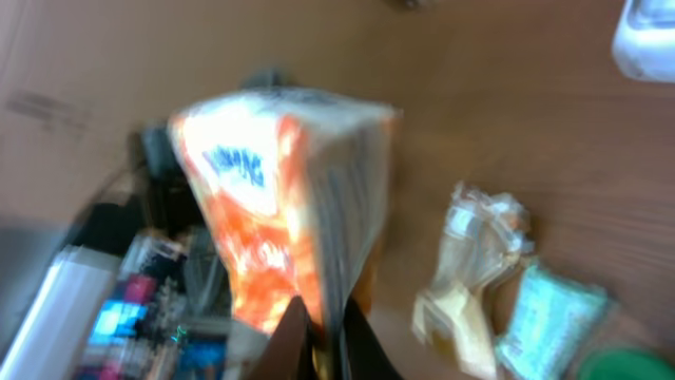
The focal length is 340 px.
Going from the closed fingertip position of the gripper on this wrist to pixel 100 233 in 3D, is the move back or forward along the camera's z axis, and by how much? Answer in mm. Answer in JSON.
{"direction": "forward", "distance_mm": 247}

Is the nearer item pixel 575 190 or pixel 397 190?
pixel 575 190

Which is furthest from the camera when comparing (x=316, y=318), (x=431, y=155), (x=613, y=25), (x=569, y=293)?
(x=431, y=155)

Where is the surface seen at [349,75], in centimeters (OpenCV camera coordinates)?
(4.5, -33.1, 100.2)

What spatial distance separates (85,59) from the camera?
2.910 feet

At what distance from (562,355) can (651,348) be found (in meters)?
0.067

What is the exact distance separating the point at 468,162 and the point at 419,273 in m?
0.193

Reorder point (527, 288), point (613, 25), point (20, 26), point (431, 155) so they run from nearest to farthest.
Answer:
point (527, 288) < point (613, 25) < point (431, 155) < point (20, 26)

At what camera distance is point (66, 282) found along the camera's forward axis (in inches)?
13.05

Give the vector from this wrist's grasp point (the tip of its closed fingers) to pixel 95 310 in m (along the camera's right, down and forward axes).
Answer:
(-0.241, 0.088, 0.247)

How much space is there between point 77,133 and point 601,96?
1163mm

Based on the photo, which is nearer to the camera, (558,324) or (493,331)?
(558,324)

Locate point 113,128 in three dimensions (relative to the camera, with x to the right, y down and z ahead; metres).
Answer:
(-0.620, -0.169, 0.951)

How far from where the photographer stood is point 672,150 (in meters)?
0.319

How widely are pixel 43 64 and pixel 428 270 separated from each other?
106.0 centimetres

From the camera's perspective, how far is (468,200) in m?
0.472

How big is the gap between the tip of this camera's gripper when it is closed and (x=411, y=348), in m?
0.488

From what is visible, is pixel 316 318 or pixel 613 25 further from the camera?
pixel 613 25

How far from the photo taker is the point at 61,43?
867mm

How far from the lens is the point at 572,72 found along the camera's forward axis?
42.3 centimetres

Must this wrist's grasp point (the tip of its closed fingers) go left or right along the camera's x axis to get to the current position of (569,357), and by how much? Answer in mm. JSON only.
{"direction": "right", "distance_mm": 232}

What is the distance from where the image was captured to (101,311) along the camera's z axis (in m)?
0.346

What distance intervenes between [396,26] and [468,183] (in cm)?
51.3

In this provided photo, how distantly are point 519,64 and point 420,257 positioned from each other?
32.5 cm

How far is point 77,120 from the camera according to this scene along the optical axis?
3.057 feet

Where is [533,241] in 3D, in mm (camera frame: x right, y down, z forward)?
(238, 63, 406)

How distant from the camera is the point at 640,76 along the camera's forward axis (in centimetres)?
35.8
